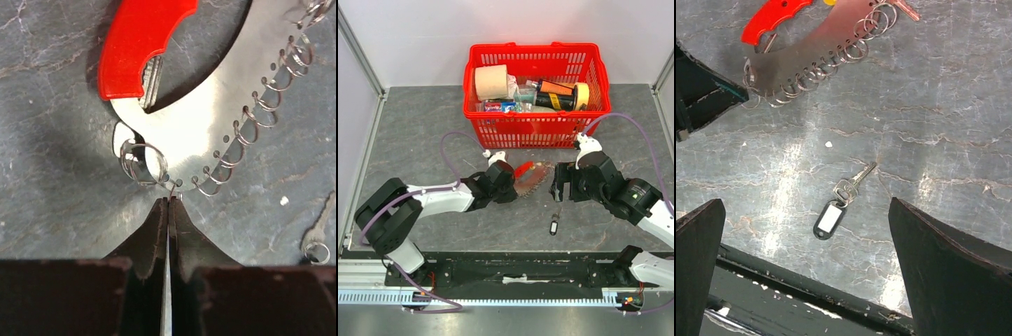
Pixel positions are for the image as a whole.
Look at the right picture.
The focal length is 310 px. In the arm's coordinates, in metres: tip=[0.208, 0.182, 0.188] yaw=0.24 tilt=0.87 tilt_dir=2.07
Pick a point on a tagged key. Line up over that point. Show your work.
Tagged key: at (829, 218)
Going straight down, the gripper lands at: (855, 178)
Gap right in the picture ≈ -0.027 m
Gap up in the picture ≈ -0.044 m
Picture right, in the arm's axes = (cos(yaw), sin(yaw)) = (cos(0.24), sin(0.24)) = (0.971, 0.238)
Picture up, in the arm's axes = (-sin(yaw), cos(yaw)) = (-0.238, 0.971)
Move = gap right × picture right + gap up × picture up = -0.027 × (0.971, 0.238) + (-0.044) × (-0.238, 0.971) = (-0.016, -0.049) m
Target = tip + move = (0.208, 0.182) + (-0.016, -0.049) = (0.192, 0.133) m
Length of the move = √((-0.016)² + (-0.049)²) = 0.052 m
Lined up already (within 0.02 m)? 0.052 ≥ 0.02, so no
